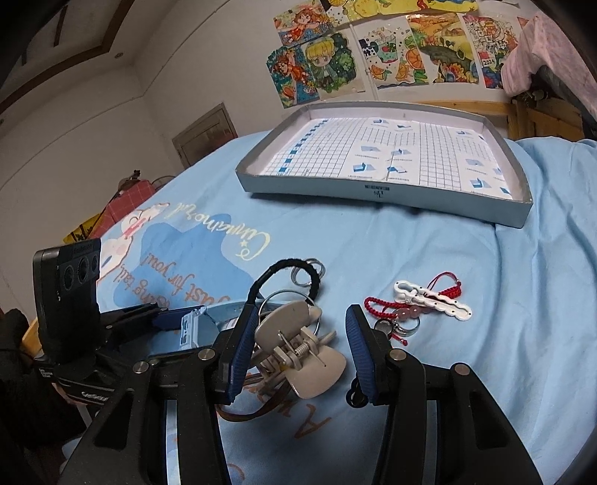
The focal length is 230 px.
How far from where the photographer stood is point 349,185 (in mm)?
215

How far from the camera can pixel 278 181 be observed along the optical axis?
0.252 m

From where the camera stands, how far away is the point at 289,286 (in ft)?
0.623

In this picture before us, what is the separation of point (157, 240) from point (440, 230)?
340mm

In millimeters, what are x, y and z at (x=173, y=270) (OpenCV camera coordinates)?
(-147, 22, 238)

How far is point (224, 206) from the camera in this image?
12.29 inches

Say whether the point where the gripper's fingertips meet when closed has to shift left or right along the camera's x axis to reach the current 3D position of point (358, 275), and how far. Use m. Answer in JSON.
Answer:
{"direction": "right", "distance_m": 0.044}

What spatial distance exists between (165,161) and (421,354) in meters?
2.664

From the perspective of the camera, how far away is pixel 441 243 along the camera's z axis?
0.173 m

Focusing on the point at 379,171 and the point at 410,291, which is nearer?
the point at 410,291

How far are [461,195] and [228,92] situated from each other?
1.619 m

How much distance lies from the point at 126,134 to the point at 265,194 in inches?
95.26

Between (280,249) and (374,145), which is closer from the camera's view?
(280,249)

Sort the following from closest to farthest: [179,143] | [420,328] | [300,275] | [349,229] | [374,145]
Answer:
1. [420,328]
2. [300,275]
3. [349,229]
4. [374,145]
5. [179,143]

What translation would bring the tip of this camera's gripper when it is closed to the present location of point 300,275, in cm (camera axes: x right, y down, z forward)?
(-0.1, -1.6, 6.7)

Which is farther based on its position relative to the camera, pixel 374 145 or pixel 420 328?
pixel 374 145

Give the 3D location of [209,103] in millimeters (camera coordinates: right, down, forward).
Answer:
(-686, -1112, 1366)

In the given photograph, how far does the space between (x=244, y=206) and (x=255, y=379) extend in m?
0.238

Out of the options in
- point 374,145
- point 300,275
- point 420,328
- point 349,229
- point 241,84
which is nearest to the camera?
point 420,328

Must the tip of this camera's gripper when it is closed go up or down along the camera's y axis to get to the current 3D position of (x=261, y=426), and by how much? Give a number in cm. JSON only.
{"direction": "down", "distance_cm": 6.0}

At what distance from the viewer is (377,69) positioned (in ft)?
2.533

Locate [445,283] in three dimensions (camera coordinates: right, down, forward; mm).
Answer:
(101, 22, 137)

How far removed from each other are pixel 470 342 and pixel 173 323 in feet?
0.738

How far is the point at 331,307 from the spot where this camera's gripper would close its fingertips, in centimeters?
3.5

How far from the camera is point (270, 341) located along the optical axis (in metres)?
0.099

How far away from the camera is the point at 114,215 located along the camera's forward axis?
1.491 m

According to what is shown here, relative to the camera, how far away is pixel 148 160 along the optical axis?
1876mm
